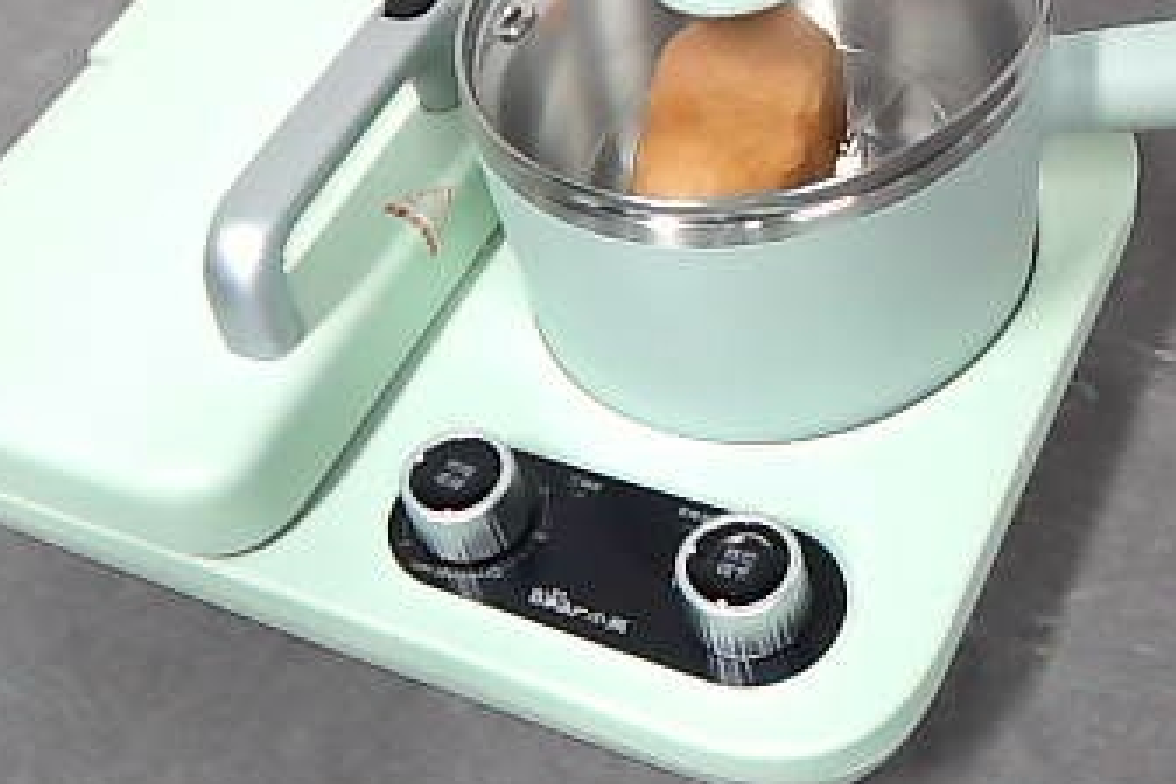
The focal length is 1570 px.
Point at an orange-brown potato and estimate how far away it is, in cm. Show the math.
Location: (743, 96)
Opposite edges: (650, 113), (841, 89)
Size in pixels = sqrt((841 - 650)**2 + (113 - 89)**2) = 193 px
Actual size ~ 5.0 cm
Depth = focal length * actual size / size in pixels = 1570 * 5.0 / 193 = 40.7 cm
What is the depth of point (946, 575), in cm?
40.4
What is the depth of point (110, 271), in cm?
49.2
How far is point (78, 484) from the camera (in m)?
0.457
